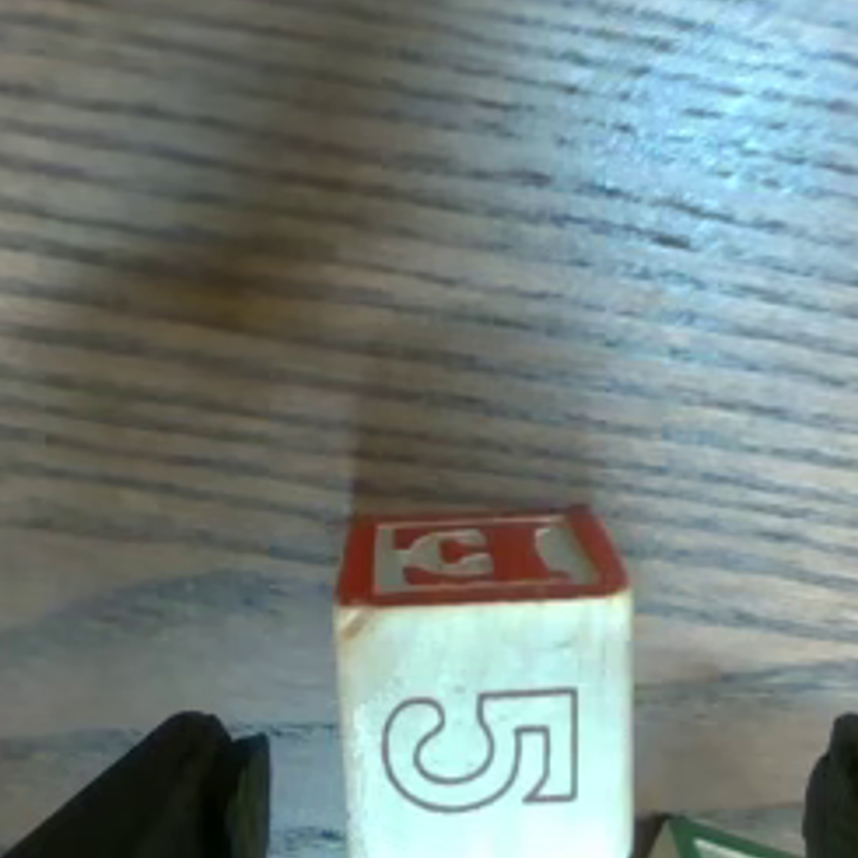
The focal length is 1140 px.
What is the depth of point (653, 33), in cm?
13.2
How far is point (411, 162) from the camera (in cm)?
13.3
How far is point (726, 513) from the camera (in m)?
0.143
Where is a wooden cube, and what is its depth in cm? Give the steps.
Position in the image: (481, 597)
Opposite edges: (339, 702), (630, 689)
Size in pixels = sqrt((630 - 339)**2 + (702 - 689)**2) = 291 px
Physical size ~ 2.9 cm
Depth = focal length * physical size / size in pixels = 1140 * 2.9 / 291 = 11.4 cm
